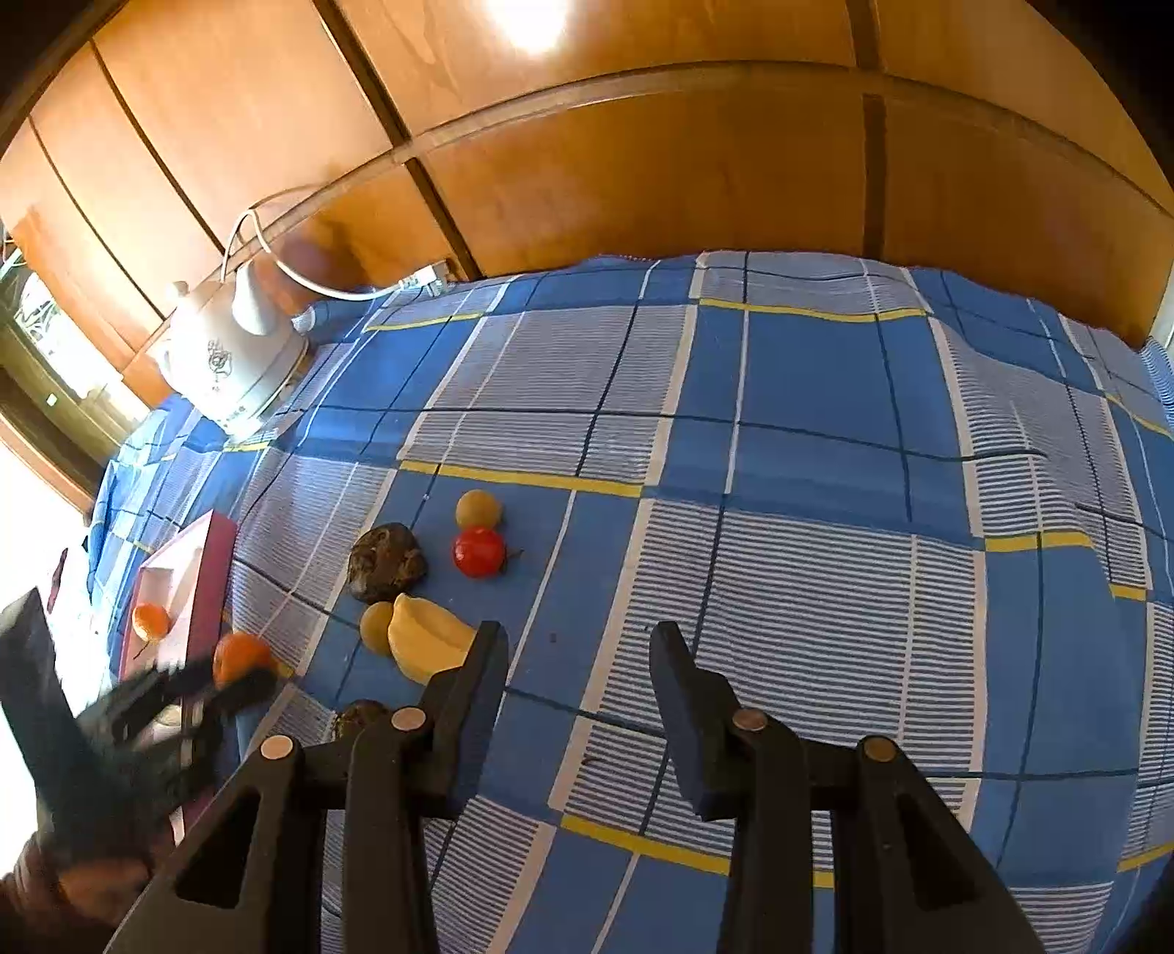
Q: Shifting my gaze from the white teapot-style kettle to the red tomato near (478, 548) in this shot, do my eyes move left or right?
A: right
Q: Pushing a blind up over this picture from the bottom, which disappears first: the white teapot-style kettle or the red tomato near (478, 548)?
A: the red tomato
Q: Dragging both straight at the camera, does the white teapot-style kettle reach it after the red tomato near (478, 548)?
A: yes
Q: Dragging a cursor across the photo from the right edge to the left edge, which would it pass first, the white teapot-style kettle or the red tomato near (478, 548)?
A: the red tomato
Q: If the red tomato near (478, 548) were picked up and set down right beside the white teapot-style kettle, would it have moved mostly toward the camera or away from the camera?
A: away from the camera
